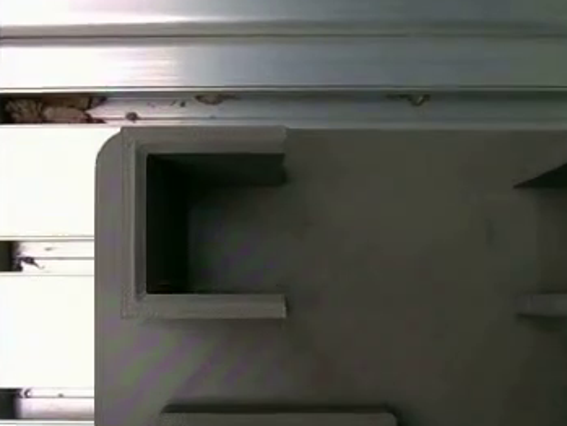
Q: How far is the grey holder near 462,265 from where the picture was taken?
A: 16.7 cm
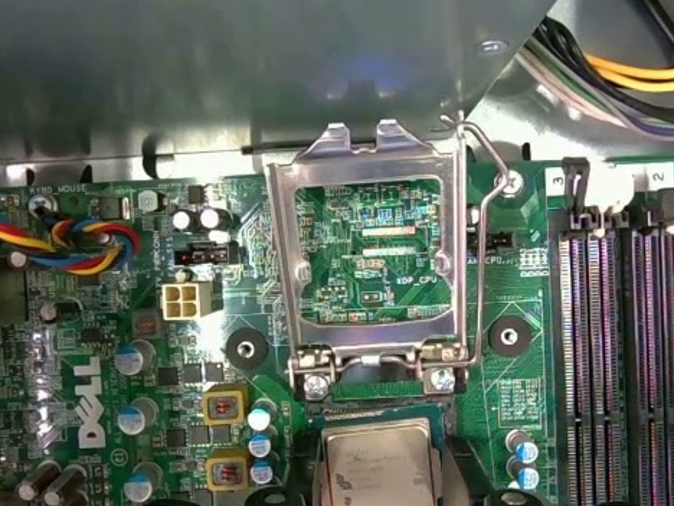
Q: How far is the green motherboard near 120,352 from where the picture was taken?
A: 16.0 cm
